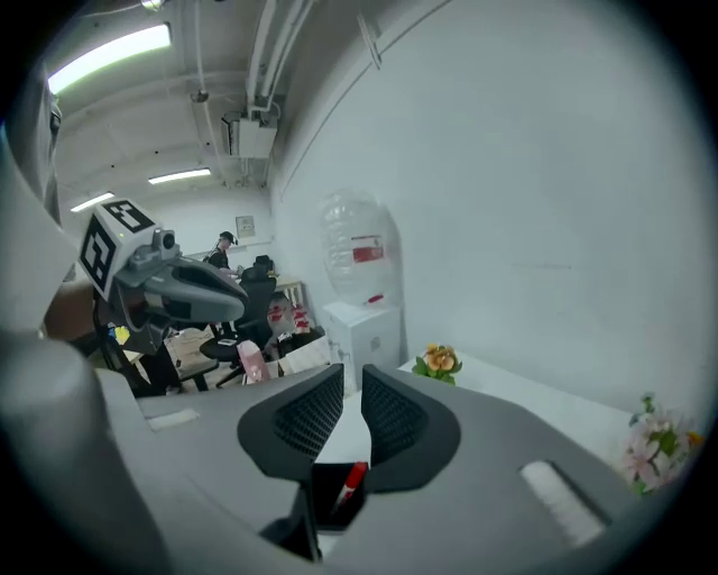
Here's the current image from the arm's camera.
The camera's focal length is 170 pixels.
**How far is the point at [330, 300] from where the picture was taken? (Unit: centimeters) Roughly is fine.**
Approximately 152 cm.

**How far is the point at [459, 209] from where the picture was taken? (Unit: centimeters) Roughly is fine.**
Approximately 47 cm.

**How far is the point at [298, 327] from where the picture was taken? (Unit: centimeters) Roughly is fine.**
Approximately 138 cm.

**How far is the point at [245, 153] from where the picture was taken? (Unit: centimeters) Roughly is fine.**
Approximately 194 cm.

